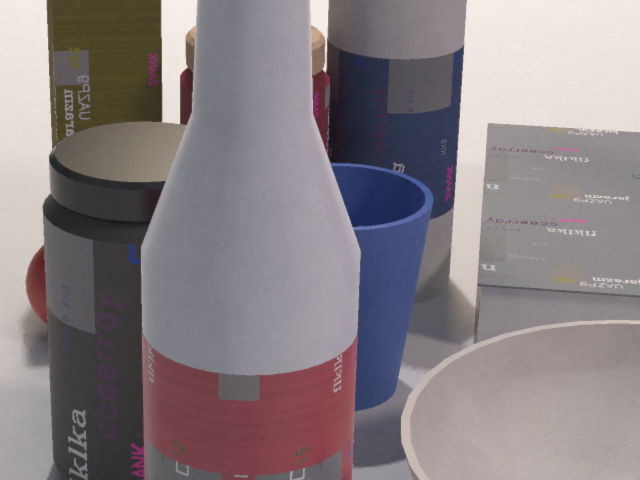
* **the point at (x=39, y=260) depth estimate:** 69.5cm
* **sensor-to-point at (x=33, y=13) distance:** 117.4cm
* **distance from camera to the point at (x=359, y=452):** 62.7cm
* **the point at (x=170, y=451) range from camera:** 45.4cm
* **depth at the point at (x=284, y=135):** 42.7cm
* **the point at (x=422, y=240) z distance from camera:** 63.9cm
